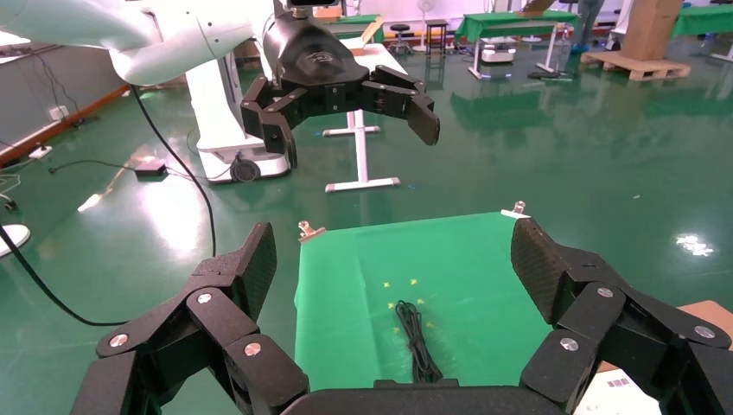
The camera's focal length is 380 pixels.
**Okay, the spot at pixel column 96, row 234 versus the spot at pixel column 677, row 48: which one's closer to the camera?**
The spot at pixel column 96, row 234

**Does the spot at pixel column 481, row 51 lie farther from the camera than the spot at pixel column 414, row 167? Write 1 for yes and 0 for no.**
1

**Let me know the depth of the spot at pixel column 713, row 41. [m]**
3.21 m

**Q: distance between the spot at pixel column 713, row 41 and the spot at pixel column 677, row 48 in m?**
0.43 m

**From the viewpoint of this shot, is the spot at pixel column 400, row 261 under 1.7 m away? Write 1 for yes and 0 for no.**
1

